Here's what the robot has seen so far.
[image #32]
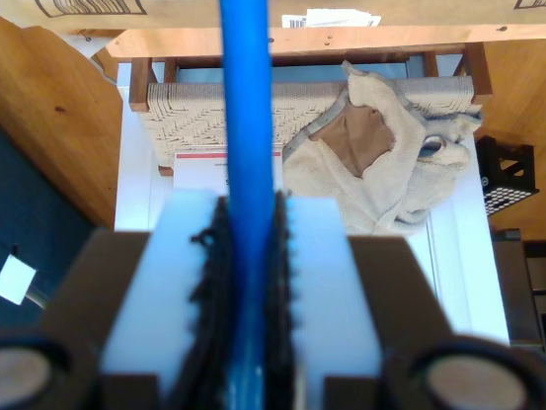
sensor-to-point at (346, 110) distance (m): 1.68
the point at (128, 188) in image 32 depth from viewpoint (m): 1.81
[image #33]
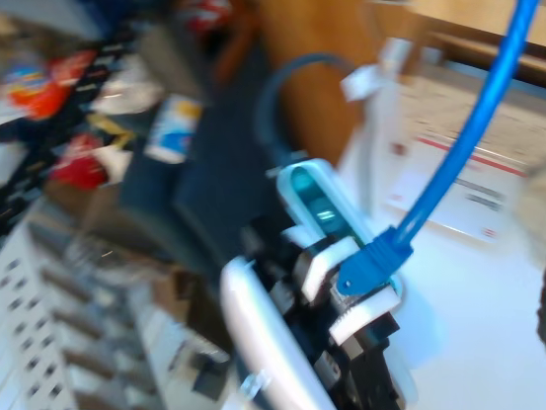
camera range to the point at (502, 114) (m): 1.60
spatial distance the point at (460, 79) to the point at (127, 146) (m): 1.37
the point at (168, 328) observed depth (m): 4.20
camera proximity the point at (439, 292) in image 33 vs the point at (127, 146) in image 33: point at (439, 292) in image 33
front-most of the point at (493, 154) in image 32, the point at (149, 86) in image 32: point at (149, 86) in image 32
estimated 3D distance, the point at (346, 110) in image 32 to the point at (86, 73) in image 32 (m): 0.94
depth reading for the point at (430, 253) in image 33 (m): 1.65
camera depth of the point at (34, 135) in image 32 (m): 2.44
